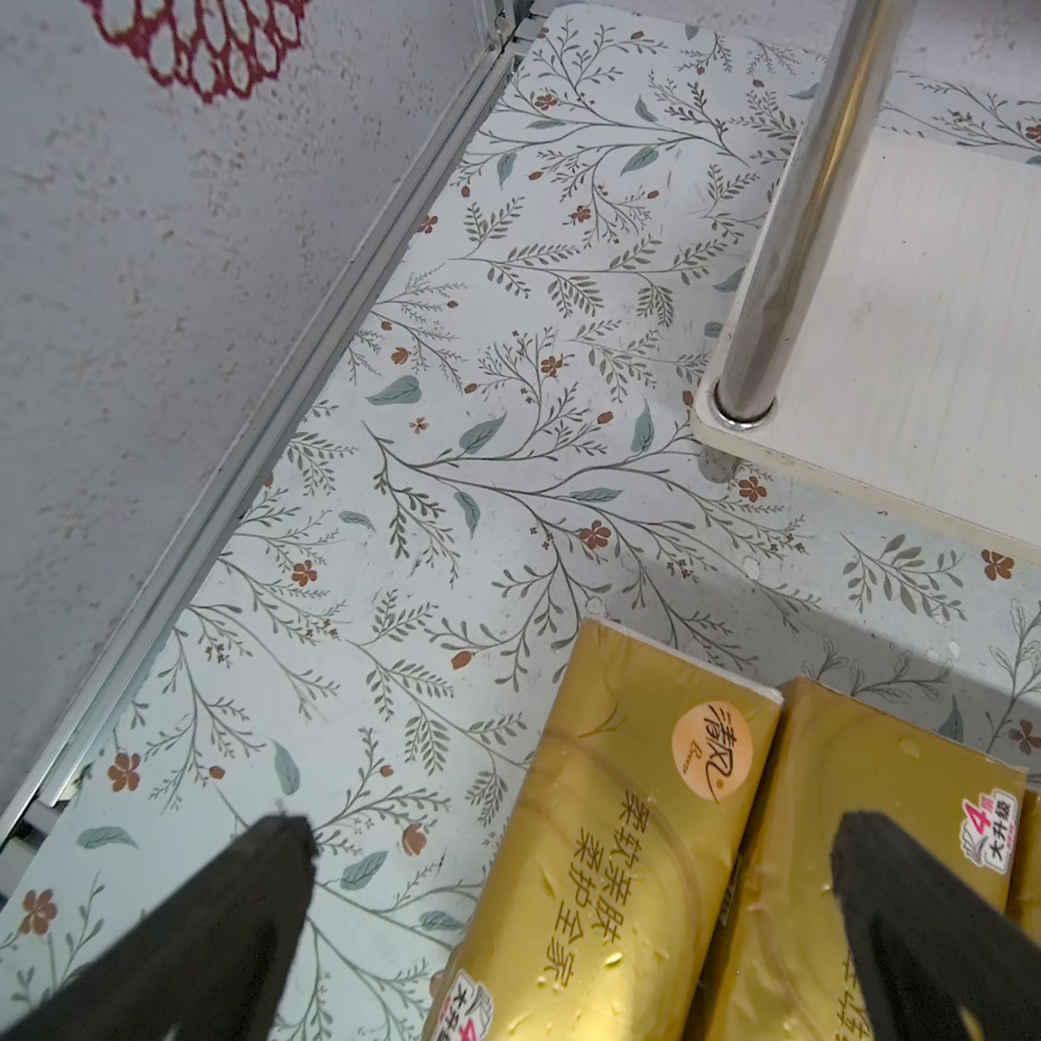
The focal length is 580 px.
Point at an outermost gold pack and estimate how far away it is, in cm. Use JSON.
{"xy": [579, 959], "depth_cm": 18.9}
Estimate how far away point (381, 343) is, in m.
0.368
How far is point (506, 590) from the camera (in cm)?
31.2
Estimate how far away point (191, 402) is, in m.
0.357
